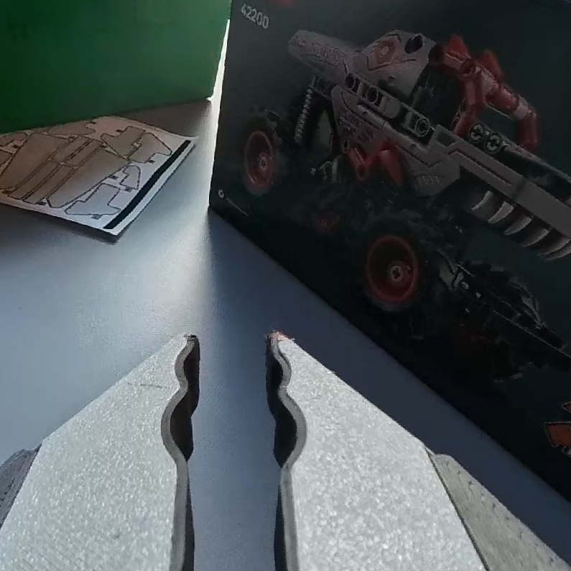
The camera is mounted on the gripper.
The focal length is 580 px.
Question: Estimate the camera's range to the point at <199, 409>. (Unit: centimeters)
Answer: 21.9 cm.

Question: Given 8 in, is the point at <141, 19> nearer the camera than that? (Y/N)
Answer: N.

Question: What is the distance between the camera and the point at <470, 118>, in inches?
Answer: 8.2 in.

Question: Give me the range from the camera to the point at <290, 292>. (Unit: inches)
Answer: 11.3 in.

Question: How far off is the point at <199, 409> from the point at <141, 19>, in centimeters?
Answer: 24.4 cm.

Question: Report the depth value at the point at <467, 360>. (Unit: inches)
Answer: 9.3 in.

